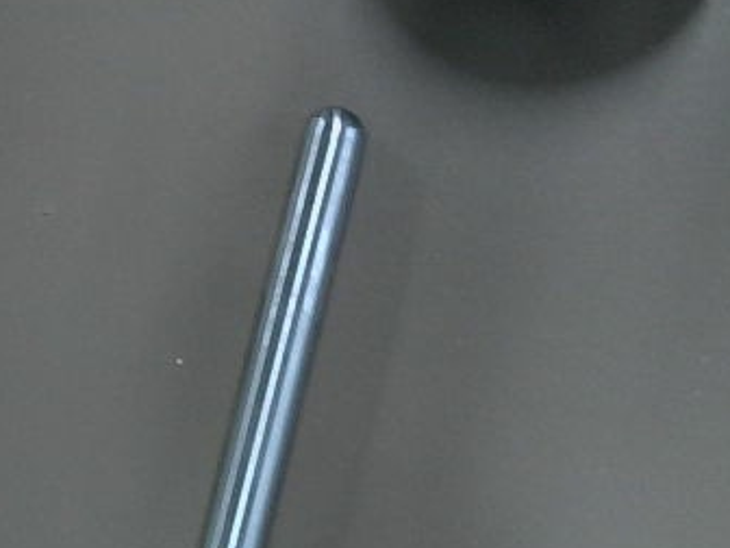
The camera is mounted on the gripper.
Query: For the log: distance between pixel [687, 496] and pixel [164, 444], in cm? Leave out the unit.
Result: 19.3
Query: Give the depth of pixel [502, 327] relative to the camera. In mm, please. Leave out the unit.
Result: 376
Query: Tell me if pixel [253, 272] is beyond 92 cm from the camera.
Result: no
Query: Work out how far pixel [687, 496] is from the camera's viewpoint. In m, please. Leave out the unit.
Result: 0.367
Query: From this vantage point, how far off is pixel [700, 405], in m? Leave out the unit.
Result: 0.368
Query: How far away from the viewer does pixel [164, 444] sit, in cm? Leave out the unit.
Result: 38.4
